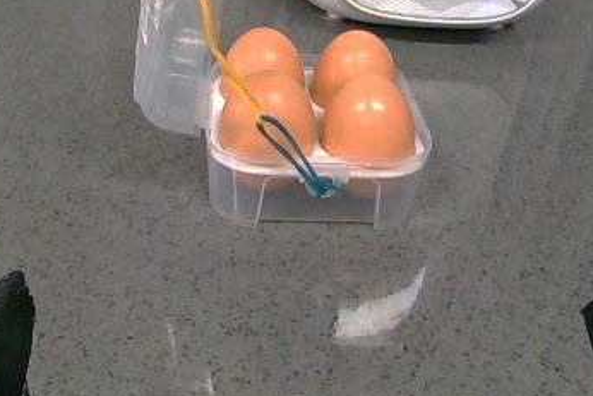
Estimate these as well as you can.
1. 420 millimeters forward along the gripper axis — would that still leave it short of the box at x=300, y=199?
no
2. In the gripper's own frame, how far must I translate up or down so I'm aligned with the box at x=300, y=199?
98 millimeters down
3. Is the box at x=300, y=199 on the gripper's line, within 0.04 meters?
no
